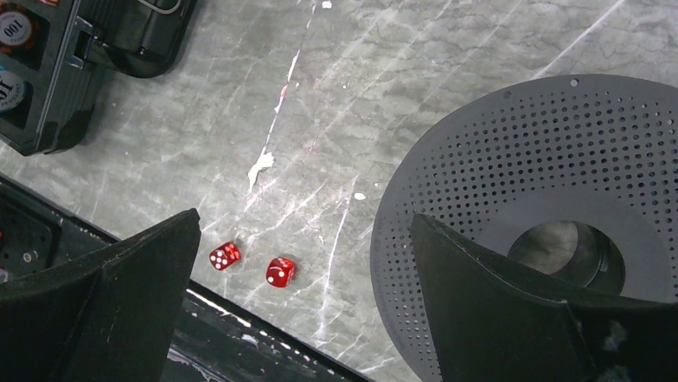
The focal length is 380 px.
To be level with the perforated grey disc, the gripper must still advance 4.7 centimeters.
Relative to the jaws, the side-to-side position of the perforated grey disc is 12.5 centimeters right.
To be level with the small red die at 282,268, the gripper must still advance 4.9 centimeters.
The left/right displacement of the small red die at 282,268 relative to the tool tip is 2.2 centimeters left.
